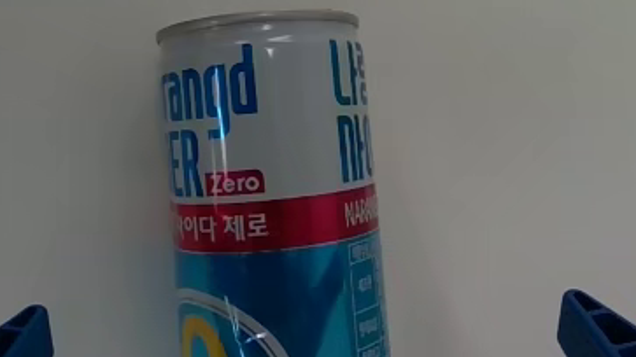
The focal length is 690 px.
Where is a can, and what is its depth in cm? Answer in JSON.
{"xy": [282, 294], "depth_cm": 15.4}
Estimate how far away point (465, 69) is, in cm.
23.3
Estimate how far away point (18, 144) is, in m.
0.181
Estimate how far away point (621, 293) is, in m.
0.255
